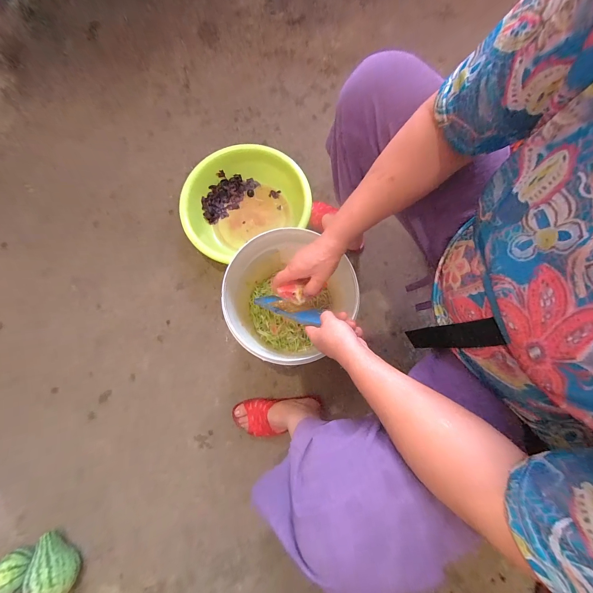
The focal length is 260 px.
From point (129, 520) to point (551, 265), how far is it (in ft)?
2.943

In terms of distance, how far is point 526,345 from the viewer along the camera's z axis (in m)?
0.224

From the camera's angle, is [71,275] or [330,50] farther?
[330,50]

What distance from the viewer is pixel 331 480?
0.281 meters

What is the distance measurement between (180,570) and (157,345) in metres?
0.516

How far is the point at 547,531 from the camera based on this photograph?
0.556 ft

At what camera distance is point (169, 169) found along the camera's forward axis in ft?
2.574

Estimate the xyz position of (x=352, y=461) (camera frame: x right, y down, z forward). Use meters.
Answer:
(0.062, 0.183, 0.290)

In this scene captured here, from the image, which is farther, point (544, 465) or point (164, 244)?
point (164, 244)

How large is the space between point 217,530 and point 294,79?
1.294m

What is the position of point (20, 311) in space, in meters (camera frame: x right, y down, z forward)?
(-0.750, 0.040, 0.710)

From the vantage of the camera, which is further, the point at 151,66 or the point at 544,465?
the point at 151,66

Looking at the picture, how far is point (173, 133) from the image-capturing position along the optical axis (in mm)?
833

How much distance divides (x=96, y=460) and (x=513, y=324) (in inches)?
34.66

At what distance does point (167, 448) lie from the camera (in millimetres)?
653

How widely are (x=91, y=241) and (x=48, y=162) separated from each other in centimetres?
29.7

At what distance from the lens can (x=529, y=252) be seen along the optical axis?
22.8cm

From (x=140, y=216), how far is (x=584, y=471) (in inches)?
37.47

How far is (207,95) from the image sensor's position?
84.1 cm

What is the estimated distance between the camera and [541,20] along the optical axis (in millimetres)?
184

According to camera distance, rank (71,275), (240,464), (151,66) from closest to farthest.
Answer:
(240,464), (71,275), (151,66)

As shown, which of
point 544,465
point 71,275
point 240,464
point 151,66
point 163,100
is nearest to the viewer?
point 544,465

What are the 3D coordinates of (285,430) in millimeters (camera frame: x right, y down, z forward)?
(-27, 328, 640)
